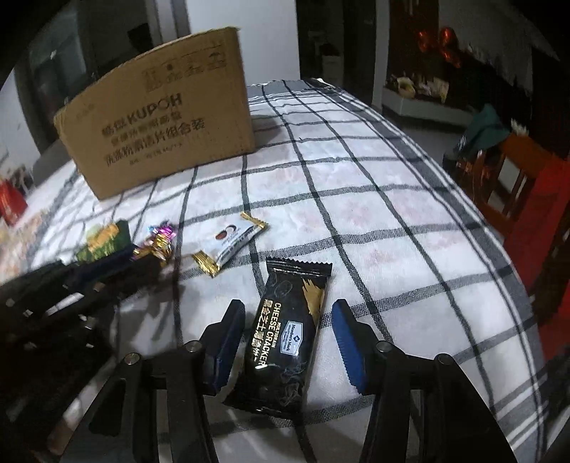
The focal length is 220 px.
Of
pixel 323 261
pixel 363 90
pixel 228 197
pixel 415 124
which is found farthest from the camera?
pixel 363 90

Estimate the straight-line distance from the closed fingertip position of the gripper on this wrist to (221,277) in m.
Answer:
0.05

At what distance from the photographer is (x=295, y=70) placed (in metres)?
1.03

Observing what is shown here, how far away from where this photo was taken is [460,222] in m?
0.16

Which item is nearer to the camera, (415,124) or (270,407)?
(270,407)

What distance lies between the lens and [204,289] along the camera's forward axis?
142mm

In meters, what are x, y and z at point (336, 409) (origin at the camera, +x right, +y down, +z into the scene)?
(0.026, 0.089, 0.092)

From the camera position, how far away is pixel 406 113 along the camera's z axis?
164.6 centimetres

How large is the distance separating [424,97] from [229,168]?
2360 mm

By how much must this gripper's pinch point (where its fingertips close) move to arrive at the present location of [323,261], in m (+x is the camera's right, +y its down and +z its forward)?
(0.023, -0.026, 0.020)

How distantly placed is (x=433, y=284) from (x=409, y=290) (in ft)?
0.07

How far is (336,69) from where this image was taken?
2.46 meters

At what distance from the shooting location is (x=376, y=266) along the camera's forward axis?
143mm

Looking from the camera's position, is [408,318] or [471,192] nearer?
[408,318]

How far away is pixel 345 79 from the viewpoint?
2.56 meters

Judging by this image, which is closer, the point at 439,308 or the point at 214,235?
the point at 439,308

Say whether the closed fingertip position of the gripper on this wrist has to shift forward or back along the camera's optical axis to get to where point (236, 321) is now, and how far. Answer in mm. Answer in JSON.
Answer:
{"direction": "back", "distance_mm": 28}

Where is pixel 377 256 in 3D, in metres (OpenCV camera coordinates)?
(0.064, 0.008, 0.147)

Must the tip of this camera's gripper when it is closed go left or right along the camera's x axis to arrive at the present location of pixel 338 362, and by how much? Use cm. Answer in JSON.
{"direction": "right", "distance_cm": 2.7}

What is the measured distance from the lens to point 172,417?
1.57 inches

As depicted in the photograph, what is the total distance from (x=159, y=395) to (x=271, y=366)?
8.0 cm

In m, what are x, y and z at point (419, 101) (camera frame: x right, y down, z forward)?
(1.286, -1.408, 1.514)

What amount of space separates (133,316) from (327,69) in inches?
142.34

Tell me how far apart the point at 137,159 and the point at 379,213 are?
0.869 ft

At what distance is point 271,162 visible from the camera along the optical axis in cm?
22.6

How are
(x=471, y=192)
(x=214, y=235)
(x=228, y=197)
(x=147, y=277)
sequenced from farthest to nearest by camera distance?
(x=471, y=192)
(x=228, y=197)
(x=214, y=235)
(x=147, y=277)

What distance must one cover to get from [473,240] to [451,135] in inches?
109.88
